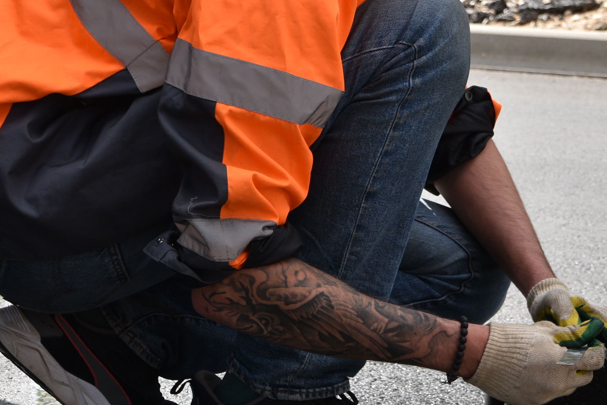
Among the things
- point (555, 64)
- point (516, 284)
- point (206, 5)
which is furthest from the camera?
point (555, 64)

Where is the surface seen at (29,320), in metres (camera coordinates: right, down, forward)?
(-0.46, 0.20, 2.31)

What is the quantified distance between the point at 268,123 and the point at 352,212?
1.05 feet

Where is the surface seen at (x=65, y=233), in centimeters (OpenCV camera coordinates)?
(-34, 4, 199)

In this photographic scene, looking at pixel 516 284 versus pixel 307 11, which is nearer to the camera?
pixel 307 11

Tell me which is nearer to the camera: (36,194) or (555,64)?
(36,194)

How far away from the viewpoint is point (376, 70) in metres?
2.03

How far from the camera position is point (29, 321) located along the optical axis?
91.0 inches

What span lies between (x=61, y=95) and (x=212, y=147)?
30cm

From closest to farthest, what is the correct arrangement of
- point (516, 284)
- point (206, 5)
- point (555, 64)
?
point (206, 5), point (516, 284), point (555, 64)

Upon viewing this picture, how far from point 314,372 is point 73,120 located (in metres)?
0.56

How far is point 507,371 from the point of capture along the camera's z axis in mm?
2029

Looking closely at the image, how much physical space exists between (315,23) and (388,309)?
46cm

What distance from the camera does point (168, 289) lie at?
7.26 feet

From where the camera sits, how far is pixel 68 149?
195 centimetres

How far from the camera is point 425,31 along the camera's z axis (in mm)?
2044

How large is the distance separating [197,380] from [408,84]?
2.01 feet

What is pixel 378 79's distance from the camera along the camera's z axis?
204 cm

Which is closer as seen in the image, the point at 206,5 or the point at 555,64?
the point at 206,5

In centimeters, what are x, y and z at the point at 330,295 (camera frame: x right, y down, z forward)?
(4, 13, 194)

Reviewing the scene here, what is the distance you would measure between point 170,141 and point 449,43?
0.51 metres

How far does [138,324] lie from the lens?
2320mm

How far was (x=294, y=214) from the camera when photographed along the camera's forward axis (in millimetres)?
2056
